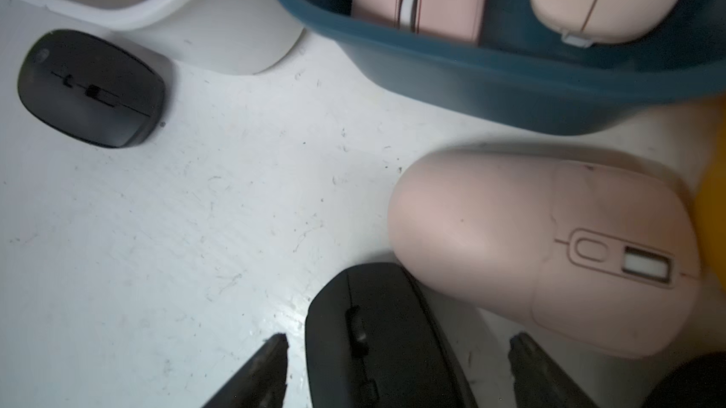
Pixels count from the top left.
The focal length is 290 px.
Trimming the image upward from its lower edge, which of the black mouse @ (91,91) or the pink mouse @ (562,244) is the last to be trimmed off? the black mouse
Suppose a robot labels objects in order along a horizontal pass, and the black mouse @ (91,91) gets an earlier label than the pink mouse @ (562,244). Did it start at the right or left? left
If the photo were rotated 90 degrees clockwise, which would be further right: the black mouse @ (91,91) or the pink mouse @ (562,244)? the black mouse
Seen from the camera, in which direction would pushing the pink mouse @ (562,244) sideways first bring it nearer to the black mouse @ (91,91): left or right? left
